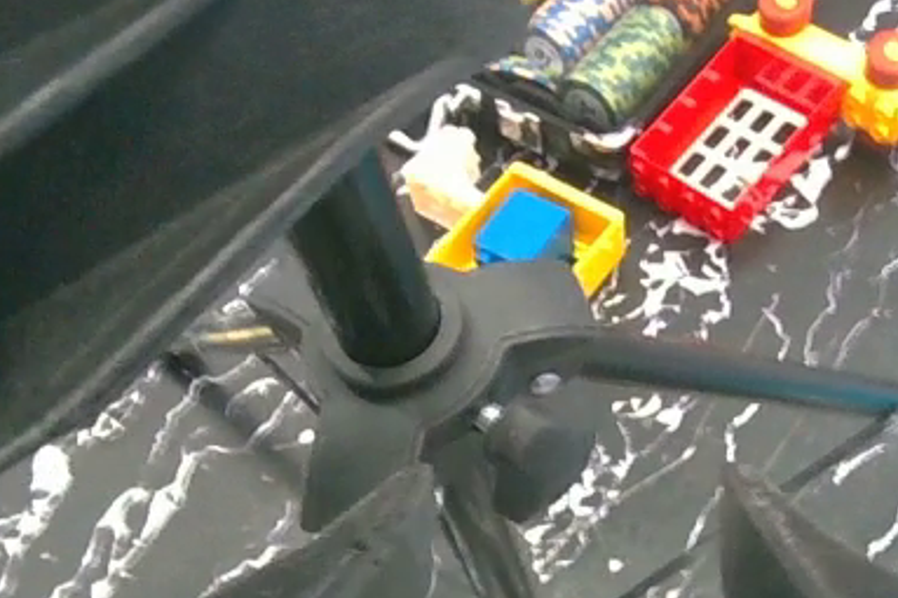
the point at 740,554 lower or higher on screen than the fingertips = Lower
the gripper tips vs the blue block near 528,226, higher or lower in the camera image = Lower
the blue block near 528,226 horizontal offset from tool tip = Left by 26 mm
